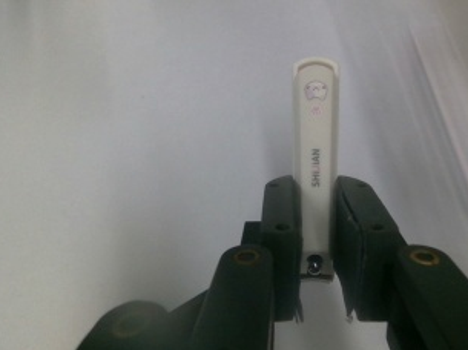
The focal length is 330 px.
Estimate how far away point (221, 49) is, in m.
0.184
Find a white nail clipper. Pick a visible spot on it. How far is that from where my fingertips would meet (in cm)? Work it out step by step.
Where the fingertips would meet: at (311, 203), depth ≈ 11.2 cm
White nail clipper: at (315, 79), depth ≈ 8.8 cm
Forward = object depth - fingertip depth = 8.8 - 11.2 = -2.4 cm
Right of the fingertips ≈ -0.1 cm
Down from the fingertips ≈ -3.4 cm
Total distance = sqrt(forward^2 + right^2 + down^2) = sqrt((-2.4)^2 + (-0.1)^2 + (-3.4)^2) = 4.2 cm
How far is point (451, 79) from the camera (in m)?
0.169
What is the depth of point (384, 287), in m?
0.074
